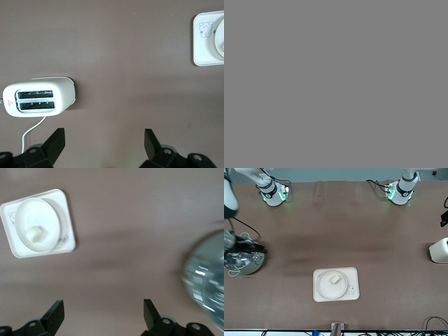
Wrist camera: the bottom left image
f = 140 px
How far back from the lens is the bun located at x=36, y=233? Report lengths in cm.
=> 50.6 centimetres.
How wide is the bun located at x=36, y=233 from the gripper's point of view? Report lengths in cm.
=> 5.9 centimetres.
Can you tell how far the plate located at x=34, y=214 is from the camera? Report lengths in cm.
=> 49.4 centimetres.
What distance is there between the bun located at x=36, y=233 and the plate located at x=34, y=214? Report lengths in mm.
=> 72 millimetres.
